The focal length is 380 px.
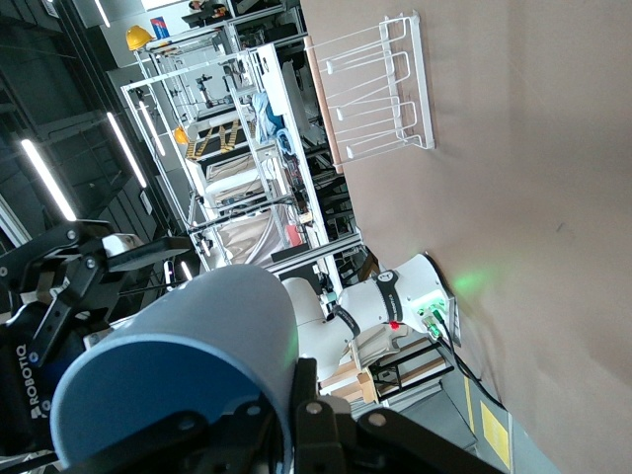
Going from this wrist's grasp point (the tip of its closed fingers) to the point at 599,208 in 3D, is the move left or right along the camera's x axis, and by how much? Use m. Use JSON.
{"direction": "right", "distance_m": 0.313}

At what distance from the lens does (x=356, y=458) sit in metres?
0.107

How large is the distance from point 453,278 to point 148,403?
77.4 centimetres

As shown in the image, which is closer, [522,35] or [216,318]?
[216,318]

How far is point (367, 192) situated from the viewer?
4.246 feet

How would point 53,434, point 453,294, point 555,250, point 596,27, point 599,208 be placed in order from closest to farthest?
1. point 53,434
2. point 596,27
3. point 599,208
4. point 555,250
5. point 453,294

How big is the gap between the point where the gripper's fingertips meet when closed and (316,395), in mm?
35

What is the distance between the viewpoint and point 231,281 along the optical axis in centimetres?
16.4

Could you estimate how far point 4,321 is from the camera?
0.250 m

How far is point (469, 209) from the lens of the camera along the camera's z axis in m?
0.677

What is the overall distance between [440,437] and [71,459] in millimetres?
120

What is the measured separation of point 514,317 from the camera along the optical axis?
0.647m

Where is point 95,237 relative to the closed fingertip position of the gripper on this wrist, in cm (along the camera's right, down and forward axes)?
(-14.1, -6.0, 9.5)

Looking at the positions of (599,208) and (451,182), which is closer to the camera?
(599,208)

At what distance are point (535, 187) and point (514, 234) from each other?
0.323 feet

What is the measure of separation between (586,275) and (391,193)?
2.088 ft

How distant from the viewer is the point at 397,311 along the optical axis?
87.7cm

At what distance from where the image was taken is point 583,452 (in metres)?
0.586

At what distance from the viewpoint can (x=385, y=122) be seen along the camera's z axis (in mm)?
858

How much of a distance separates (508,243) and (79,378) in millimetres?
600

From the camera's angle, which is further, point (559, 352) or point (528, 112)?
point (559, 352)

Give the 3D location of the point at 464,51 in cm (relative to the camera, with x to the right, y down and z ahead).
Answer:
(20.7, -26.5, 53.8)

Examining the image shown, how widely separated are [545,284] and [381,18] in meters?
0.575

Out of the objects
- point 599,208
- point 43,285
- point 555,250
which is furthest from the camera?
point 555,250

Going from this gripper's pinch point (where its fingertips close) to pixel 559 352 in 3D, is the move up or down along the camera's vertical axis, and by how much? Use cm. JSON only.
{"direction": "down", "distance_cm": 10.7}

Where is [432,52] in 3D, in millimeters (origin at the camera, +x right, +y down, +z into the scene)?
(185, -303, 620)

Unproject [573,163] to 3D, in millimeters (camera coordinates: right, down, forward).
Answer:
(283, -83, 420)
